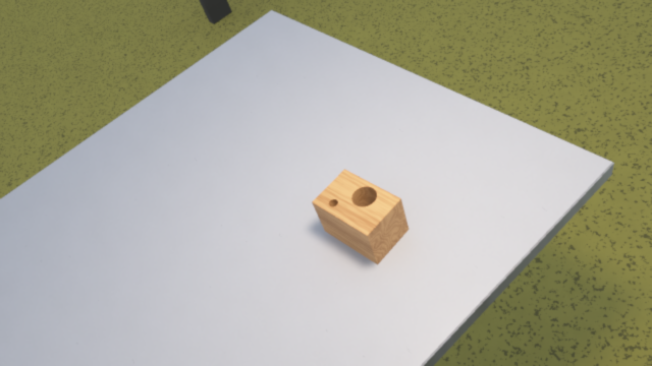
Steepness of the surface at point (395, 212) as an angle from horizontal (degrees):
89
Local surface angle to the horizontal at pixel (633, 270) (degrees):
0
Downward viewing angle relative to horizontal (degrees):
47
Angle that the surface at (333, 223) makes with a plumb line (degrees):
0
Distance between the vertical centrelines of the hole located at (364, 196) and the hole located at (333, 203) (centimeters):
4.3
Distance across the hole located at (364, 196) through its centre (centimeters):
3.5
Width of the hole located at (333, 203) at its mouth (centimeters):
1.3
